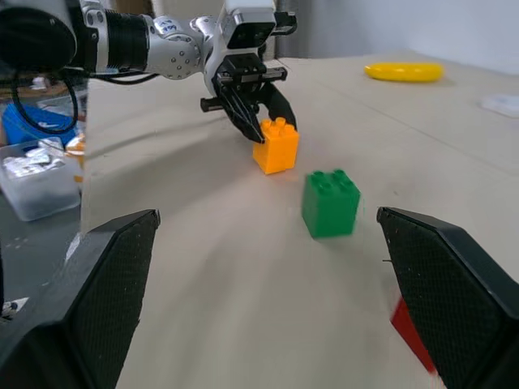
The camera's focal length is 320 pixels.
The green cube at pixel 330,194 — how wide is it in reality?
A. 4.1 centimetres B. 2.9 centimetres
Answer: A. 4.1 centimetres
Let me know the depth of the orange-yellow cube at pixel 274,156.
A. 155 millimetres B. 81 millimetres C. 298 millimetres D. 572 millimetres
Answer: C. 298 millimetres
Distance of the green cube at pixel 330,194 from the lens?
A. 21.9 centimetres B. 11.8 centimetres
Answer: A. 21.9 centimetres
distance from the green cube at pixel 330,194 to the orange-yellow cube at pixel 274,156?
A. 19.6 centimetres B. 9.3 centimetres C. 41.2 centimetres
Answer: B. 9.3 centimetres
